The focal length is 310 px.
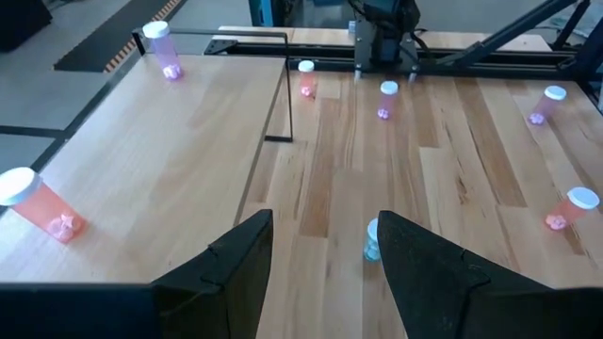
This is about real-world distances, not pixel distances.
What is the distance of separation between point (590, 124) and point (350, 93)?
402mm

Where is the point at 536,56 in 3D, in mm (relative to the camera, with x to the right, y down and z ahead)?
(464, -229, 600)

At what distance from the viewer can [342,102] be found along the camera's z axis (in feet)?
1.850

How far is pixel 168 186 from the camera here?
26.5 centimetres

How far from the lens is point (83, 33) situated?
8.722 feet

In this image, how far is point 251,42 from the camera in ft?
2.233

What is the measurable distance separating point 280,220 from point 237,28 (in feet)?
1.900

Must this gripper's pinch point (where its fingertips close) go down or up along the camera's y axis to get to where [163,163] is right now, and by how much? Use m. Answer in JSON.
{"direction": "up", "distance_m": 0.027}

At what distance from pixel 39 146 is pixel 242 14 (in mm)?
1936

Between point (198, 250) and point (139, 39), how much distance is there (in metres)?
0.336

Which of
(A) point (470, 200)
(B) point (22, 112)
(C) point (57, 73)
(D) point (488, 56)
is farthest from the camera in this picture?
(C) point (57, 73)

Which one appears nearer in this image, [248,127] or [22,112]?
[248,127]

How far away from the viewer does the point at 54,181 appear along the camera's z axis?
0.895ft

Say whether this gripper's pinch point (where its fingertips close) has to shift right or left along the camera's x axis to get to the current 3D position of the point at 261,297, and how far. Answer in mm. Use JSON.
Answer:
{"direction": "left", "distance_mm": 22}

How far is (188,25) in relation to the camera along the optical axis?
2686 millimetres

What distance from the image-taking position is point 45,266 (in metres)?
0.221

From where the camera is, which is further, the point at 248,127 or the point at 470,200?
the point at 470,200

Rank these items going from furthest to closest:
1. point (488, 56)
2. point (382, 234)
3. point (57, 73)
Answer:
1. point (57, 73)
2. point (488, 56)
3. point (382, 234)

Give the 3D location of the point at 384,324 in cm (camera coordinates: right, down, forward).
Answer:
(8.7, 16.3, 32.4)

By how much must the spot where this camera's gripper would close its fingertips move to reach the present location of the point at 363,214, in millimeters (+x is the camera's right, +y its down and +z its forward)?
(70, 38, 302)

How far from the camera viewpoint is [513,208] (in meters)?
0.408

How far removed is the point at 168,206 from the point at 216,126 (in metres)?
0.099

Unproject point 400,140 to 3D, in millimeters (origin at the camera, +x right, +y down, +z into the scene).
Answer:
(158, -51, 496)

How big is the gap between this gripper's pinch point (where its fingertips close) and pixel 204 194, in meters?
0.176

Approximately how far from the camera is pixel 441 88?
1.904 ft

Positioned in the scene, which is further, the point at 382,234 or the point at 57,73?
the point at 57,73

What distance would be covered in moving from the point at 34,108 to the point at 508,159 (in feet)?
8.541
